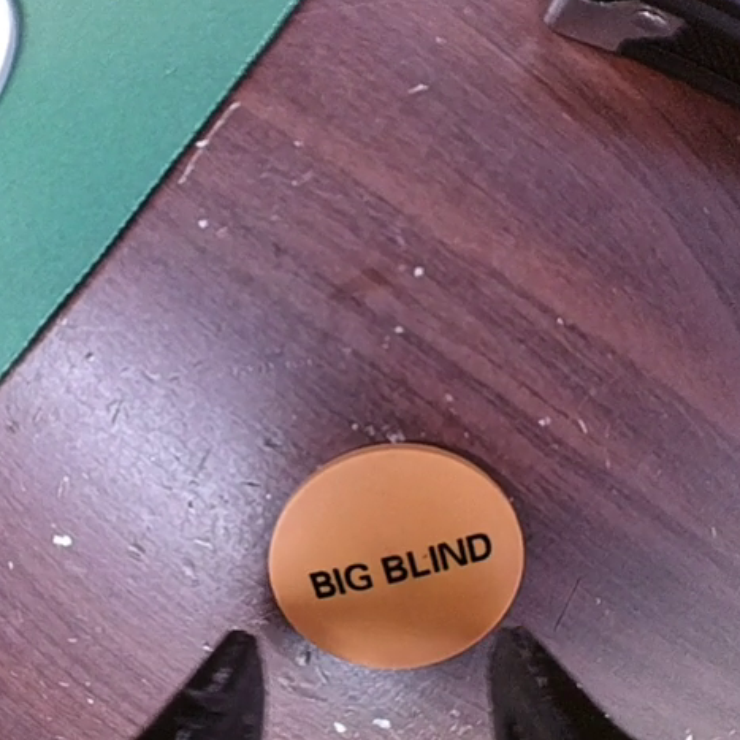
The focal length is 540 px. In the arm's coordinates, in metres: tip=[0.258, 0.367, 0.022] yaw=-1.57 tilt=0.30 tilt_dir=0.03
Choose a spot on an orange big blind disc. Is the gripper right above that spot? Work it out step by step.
Orange big blind disc: at (398, 545)
Going straight down, the gripper lands at: (377, 652)
Gap right in the picture ≈ 0.004 m
Gap up in the picture ≈ 0.023 m
Picture right, in the arm's axes = (cos(yaw), sin(yaw)) = (cos(-1.57), sin(-1.57)) = (0.001, -1.000)
Picture up, in the arm's axes = (-sin(yaw), cos(yaw)) = (1.000, 0.001)
Move = gap right × picture right + gap up × picture up = 0.004 × (0.001, -1.000) + 0.023 × (1.000, 0.001) = (0.023, -0.004) m
New position = tip + move = (0.258, 0.367) + (0.023, -0.004) = (0.281, 0.363) m
Length of the move = √(0.023² + (-0.004)²) = 0.023 m
Lined up (within 0.02 m)? 0.023 ≥ 0.02, so no
